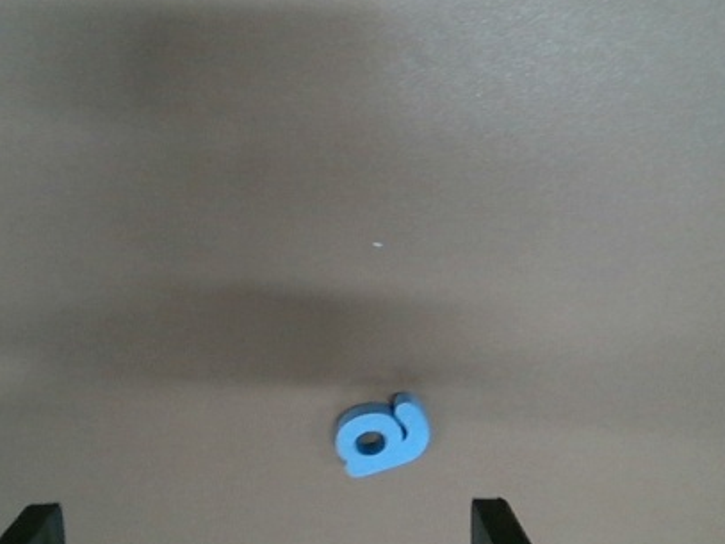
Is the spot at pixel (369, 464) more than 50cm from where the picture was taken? no
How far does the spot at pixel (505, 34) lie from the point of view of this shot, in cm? 21.0cm
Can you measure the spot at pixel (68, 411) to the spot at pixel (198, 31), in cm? 14.2cm
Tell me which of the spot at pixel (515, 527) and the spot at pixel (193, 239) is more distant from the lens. the spot at pixel (193, 239)
